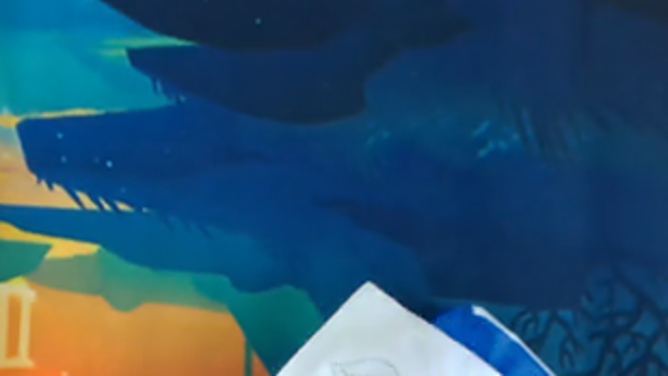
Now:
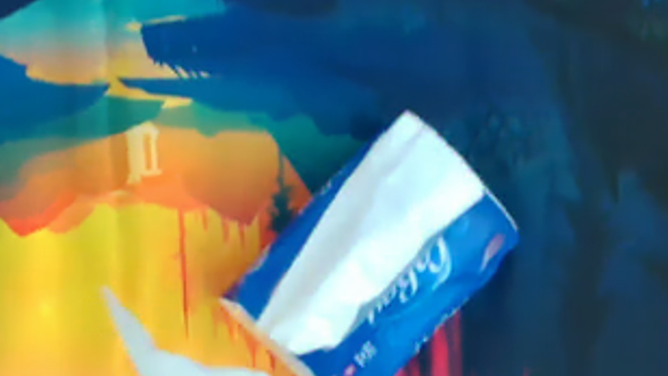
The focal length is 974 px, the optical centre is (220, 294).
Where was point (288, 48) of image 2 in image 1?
[272, 172]
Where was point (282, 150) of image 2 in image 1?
[250, 342]
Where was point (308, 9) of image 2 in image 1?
[310, 111]
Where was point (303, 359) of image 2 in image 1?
out of view
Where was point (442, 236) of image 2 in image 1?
out of view
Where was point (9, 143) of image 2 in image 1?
out of view
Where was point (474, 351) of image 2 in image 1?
out of view
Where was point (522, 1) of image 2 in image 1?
out of view
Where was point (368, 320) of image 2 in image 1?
out of view
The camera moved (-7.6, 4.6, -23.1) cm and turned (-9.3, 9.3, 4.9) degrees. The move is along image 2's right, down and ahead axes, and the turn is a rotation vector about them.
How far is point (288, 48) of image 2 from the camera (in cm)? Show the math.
Same point in image 1: (272, 172)
Lens distortion: small
Without the rotation = (272, 172) rotated by (9.3, -9.3, -4.9) degrees = (94, 8)
Disparity in x = 94 − 288 = -194 px
Pixels from centre = 94 − 220 = -126 px
Depth = (focal length × move right − pixels from centre × move ahead) / disparity = (974 × (-7.6) − (-126) × (-23.1)) / (-194) = (-7402.4 − 2910.6) / (-194) = -10313 / (-194) = 53.2 cm
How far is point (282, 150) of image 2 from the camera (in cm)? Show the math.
Same point in image 1: (250, 342)
Lens distortion: small
Without the rotation = (250, 342) rotated by (9.3, -9.3, -4.9) degrees = (88, 187)
Disparity in x = 88 − 282 = -194 px
Pixels from centre = 88 − 220 = -132 px
Depth = (focal length × move right − pixels from centre × move ahead) / disparity = (974 × (-7.6) − (-132) × (-23.1)) / (-194) = (-7402.4 − 3049.2) / (-194) = -10451.6 / (-194) = 53.9 cm
